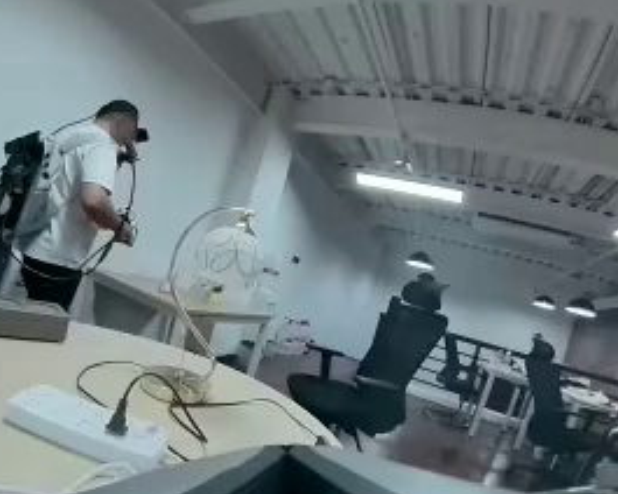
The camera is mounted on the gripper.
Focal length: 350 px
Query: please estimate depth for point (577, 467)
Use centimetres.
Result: Roughly 226.0cm from the viewpoint.
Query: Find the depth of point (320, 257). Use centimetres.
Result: Estimated at 516.7cm.
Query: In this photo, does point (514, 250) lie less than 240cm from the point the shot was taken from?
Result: No.
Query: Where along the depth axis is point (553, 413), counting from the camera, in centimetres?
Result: It's roughly 232.1cm from the lens.
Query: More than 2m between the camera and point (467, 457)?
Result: Yes.
